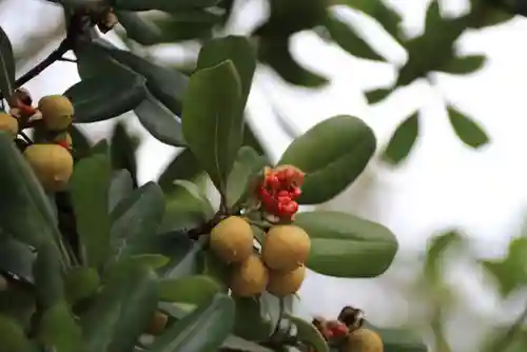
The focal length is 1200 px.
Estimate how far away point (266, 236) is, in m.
0.320
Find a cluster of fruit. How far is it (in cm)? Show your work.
Pixel: (261, 262)
Edges: (210, 240), (305, 271)
Size in pixels = √((305 − 210)² + (271 − 240)²) = 100 px
True size ≈ 2.6 cm
Distance = focal length × true size / size in pixels = 1200 × 2.6 / 100 = 31.2 cm
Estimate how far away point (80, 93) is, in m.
0.344
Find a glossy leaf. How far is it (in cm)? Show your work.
Pixel: (214, 119)
Edges: (214, 66), (221, 192)
Size in pixels = √((221 − 214)² + (192 − 66)²) = 126 px
True size ≈ 3.3 cm
Distance = focal length × true size / size in pixels = 1200 × 3.3 / 126 = 31.4 cm
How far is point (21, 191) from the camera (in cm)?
28.2
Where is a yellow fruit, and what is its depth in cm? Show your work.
Pixel: (50, 165)
Edges: (33, 144), (66, 184)
Size in pixels = √((66 − 33)² + (184 − 144)²) = 52 px
True size ≈ 1.3 cm
Distance = focal length × true size / size in pixels = 1200 × 1.3 / 52 = 30.0 cm
